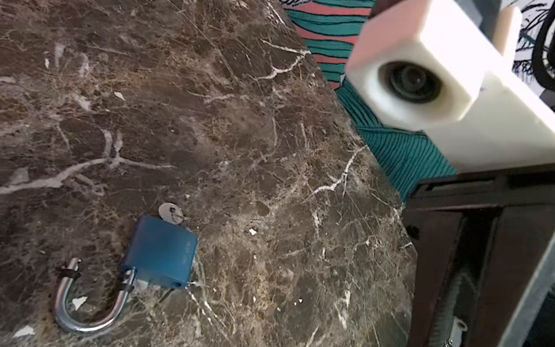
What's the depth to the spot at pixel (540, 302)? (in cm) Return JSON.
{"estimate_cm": 9.6}
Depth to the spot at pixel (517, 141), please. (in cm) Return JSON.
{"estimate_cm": 11.8}
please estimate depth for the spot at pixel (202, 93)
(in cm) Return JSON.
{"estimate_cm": 42.5}
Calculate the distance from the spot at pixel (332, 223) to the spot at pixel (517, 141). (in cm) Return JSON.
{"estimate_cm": 35.4}
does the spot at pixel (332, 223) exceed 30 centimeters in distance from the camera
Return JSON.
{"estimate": true}
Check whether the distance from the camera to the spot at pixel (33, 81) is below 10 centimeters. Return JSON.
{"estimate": false}
